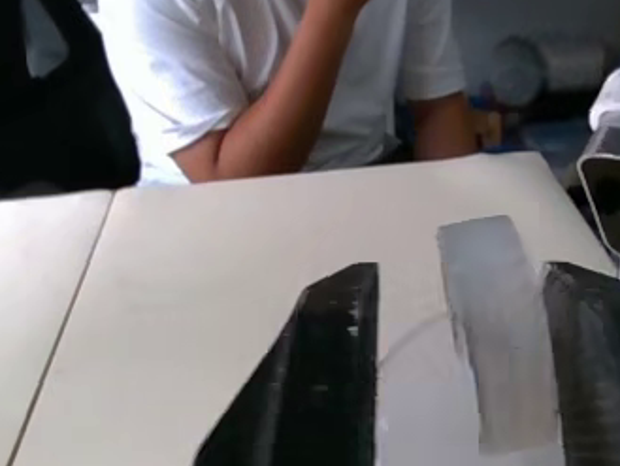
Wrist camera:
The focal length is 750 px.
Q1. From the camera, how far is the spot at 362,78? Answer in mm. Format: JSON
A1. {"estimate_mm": 963}

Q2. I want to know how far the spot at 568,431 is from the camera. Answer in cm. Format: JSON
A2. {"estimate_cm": 8.2}

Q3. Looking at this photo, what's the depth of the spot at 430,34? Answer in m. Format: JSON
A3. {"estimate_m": 0.995}

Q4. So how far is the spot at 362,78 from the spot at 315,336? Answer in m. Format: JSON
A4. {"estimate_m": 0.913}

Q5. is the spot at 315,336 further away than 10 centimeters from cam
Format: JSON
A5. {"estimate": false}

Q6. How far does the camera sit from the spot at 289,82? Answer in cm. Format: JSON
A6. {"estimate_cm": 83.3}

